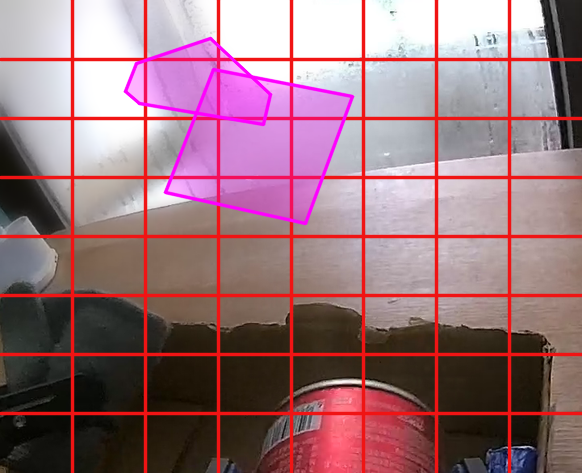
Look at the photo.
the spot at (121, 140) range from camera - 26.2 in
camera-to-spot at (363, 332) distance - 8.0 in
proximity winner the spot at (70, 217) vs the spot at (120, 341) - the spot at (120, 341)
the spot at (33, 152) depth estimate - 29.1 in
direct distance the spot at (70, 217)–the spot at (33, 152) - 5.2 in
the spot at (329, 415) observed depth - 4.5 in
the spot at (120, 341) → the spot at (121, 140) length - 20.5 in
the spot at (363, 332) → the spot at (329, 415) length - 3.6 in
